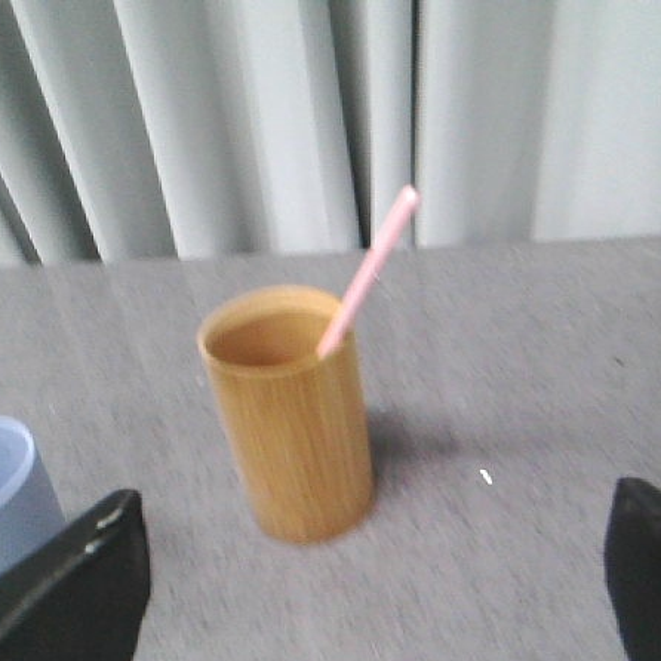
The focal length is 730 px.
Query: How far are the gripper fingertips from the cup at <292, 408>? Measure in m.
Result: Around 0.258 m, I'd say.
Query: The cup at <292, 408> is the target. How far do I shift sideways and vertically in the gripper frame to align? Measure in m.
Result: It's 0.046 m to the left and 0.092 m down.
